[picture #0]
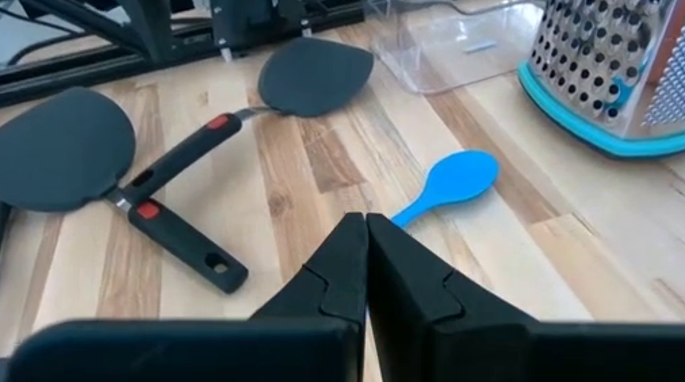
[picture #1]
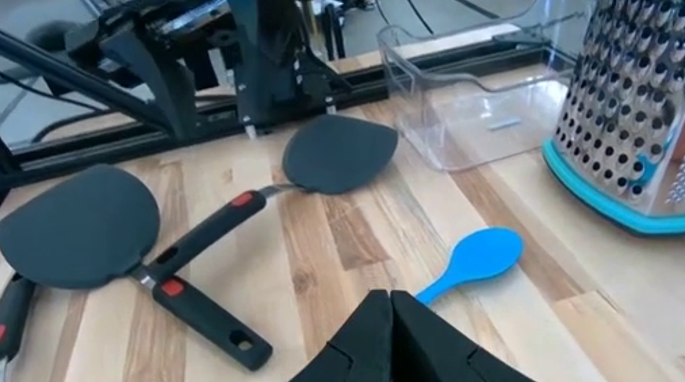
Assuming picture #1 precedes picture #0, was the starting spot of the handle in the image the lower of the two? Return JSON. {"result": "yes"}
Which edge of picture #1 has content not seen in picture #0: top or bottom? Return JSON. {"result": "top"}
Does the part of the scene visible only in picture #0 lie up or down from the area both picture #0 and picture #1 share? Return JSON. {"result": "down"}
